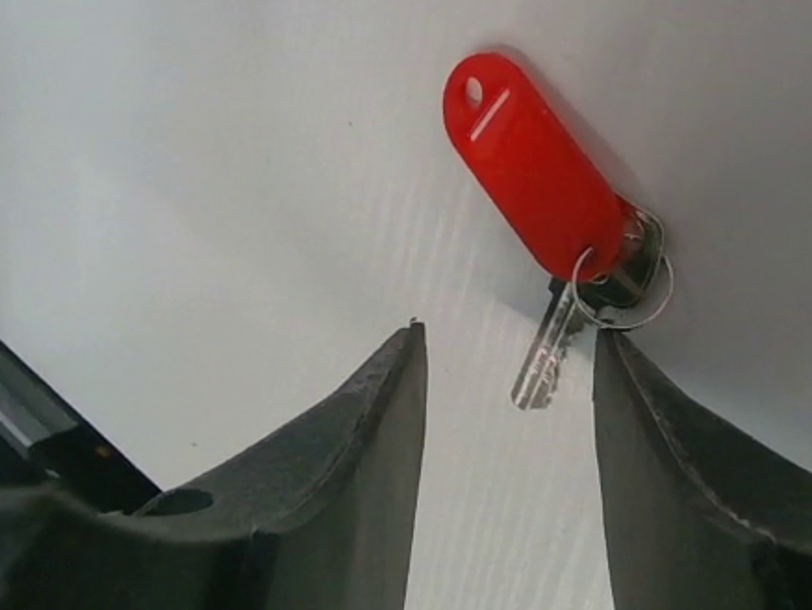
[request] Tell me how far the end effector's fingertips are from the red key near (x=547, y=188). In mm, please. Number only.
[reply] 31
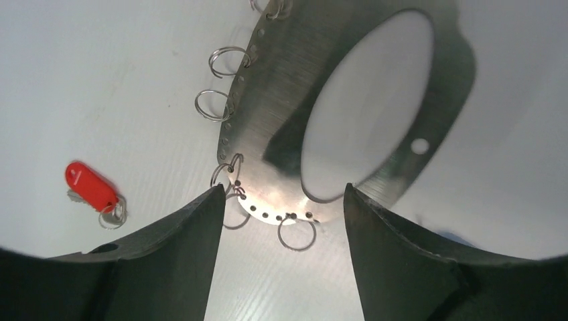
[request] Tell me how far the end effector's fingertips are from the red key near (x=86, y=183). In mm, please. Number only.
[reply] 162
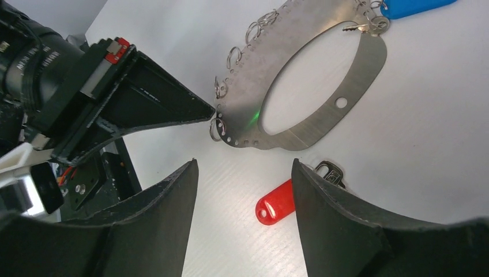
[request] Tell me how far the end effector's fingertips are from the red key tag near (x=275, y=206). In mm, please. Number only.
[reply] 59
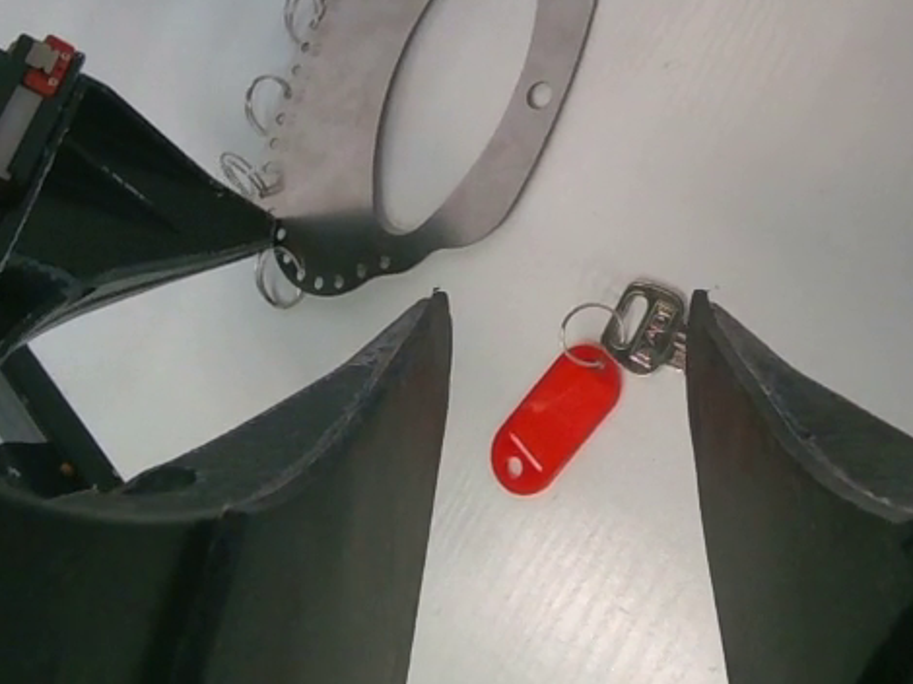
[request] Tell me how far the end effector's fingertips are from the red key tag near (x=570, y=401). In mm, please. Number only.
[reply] 91
